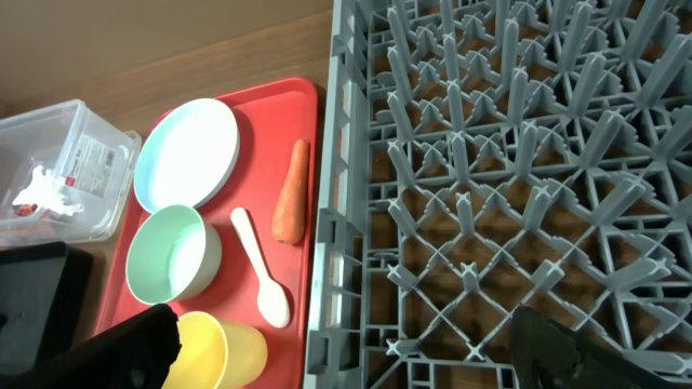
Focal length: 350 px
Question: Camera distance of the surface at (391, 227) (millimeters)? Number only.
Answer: 357

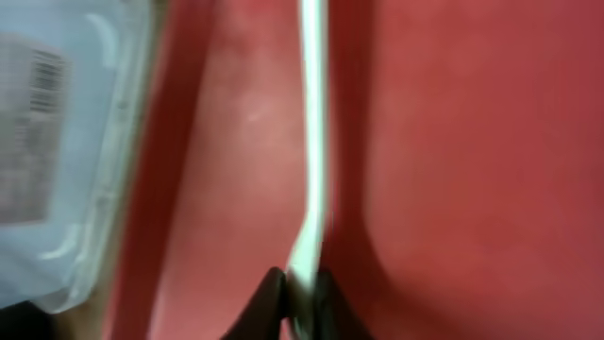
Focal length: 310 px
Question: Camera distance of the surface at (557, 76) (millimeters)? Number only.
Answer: 87

